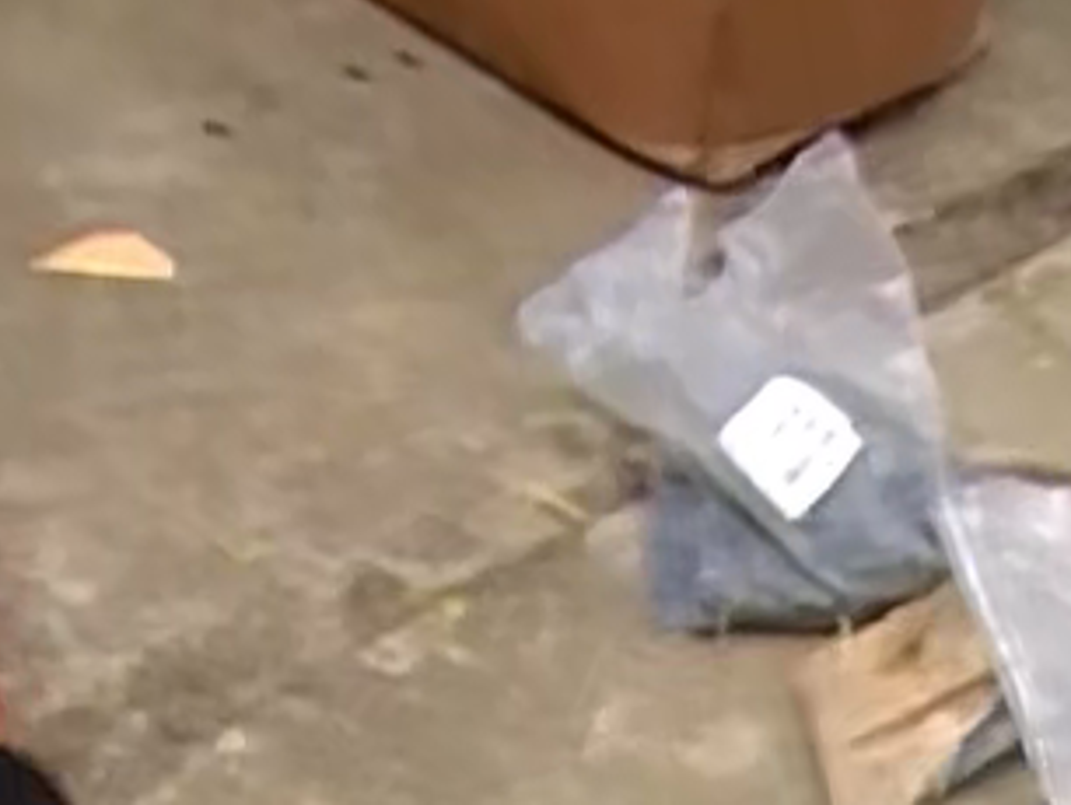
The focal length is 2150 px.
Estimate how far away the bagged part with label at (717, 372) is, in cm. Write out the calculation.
Edge pixels: (664, 193), (857, 617)
True size ≈ 21.1 cm
Apparent size = √((857 − 664)² + (617 − 193)²) = 466 px
Distance from the camera = focal length × true size / apparent size = 2150 × 21.1 / 466 = 97.3 cm
